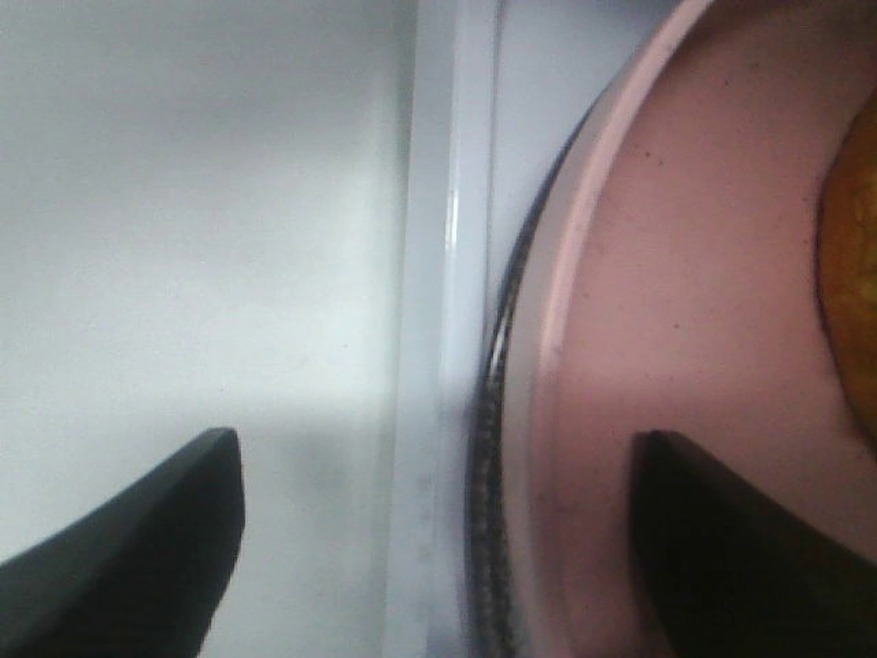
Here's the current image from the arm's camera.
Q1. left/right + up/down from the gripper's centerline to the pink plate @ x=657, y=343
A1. Right by 39 millimetres, up by 22 millimetres.

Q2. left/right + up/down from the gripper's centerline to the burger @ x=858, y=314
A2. Right by 77 millimetres, up by 25 millimetres.

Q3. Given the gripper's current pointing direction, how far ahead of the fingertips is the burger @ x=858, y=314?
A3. 14 millimetres.

